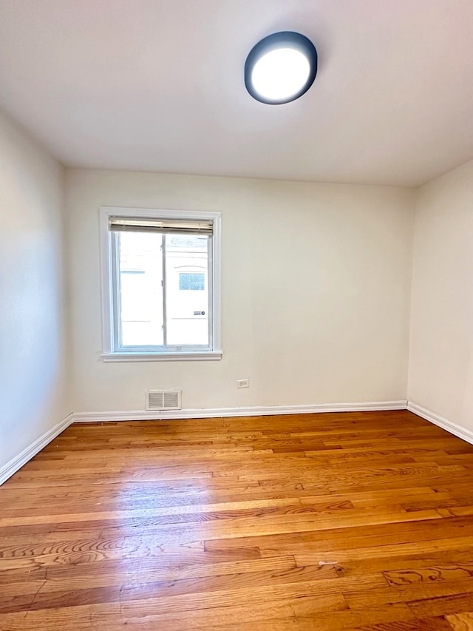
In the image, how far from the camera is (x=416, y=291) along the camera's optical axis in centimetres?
290

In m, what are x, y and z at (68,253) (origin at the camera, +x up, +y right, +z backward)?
(0.61, -1.66, -2.54)

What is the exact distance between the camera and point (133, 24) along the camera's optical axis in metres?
1.18

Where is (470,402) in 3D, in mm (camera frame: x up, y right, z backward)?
(-787, 2129, -2336)

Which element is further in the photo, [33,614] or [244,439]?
[244,439]

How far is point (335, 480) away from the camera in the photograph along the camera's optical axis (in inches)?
71.2

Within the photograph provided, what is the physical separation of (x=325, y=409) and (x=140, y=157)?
3.16m

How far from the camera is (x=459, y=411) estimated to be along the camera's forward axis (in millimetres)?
2432

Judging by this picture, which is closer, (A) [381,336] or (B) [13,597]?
(B) [13,597]

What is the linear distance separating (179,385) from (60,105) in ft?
7.95

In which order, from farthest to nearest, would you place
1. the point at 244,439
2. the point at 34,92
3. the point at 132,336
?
the point at 132,336 → the point at 244,439 → the point at 34,92

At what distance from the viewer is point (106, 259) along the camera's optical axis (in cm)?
259

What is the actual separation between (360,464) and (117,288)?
2713 mm

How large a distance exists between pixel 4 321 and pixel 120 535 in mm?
1569

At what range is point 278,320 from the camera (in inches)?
111

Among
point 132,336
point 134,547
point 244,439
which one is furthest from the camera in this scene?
point 132,336

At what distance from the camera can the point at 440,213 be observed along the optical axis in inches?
103

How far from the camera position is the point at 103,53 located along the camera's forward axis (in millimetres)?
1319

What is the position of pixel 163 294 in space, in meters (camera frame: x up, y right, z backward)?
(0.22, -0.78, -2.73)

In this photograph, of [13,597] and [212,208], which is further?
[212,208]

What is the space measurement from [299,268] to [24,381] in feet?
8.76

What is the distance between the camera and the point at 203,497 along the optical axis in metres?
1.63

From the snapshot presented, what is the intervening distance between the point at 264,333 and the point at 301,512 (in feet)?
5.25
